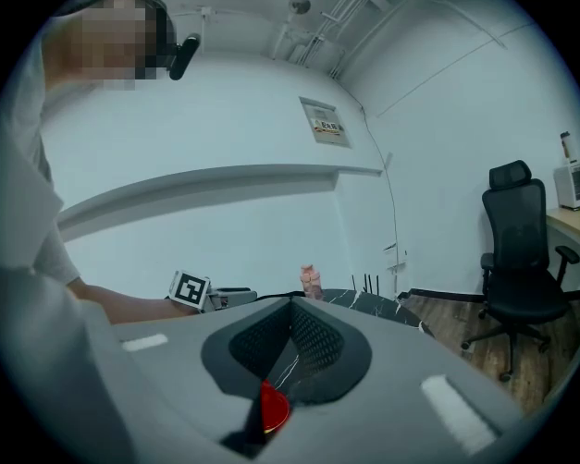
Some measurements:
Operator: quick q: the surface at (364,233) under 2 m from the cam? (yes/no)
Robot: Yes
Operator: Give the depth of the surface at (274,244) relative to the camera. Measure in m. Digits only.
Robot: 0.886
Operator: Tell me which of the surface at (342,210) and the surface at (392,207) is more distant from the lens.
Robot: surface at (392,207)
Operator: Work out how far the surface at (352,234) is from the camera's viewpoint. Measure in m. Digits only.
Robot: 1.060
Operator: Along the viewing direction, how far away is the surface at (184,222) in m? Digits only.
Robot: 0.688
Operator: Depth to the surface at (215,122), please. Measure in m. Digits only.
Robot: 0.652
